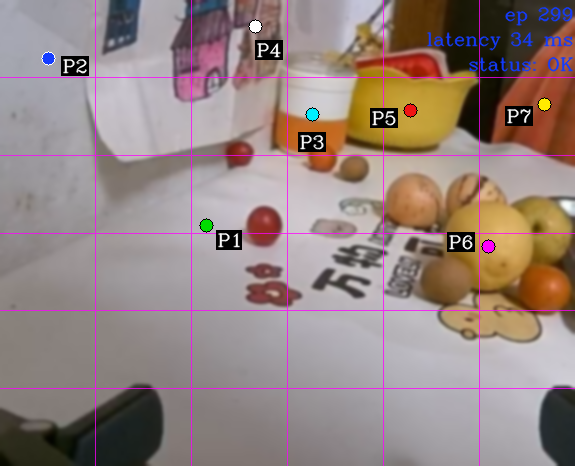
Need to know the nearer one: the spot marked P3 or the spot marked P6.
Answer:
The spot marked P6 sits closer.
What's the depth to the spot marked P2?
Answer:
31.4 cm from the camera.
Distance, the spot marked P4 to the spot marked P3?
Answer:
Around 12.6 cm.
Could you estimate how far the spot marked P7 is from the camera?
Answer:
100.4 cm or so.
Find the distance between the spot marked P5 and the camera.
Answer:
Depth: 67.5 cm.
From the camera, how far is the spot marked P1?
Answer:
Approximately 42.3 cm.
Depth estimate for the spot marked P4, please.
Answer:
Depth: 53.7 cm.
